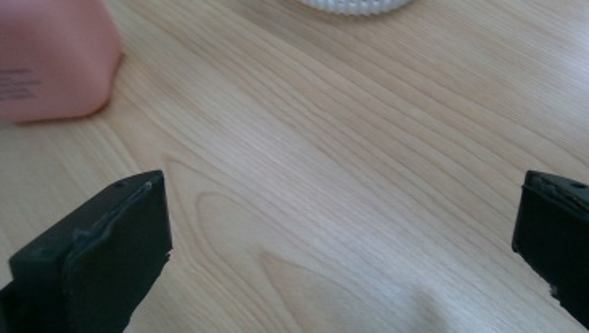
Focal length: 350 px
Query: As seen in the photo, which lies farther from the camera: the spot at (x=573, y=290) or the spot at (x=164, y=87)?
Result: The spot at (x=164, y=87).
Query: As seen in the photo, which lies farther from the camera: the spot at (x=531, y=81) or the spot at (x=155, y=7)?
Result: The spot at (x=155, y=7).
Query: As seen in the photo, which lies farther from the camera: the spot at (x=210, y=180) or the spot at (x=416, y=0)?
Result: The spot at (x=416, y=0).
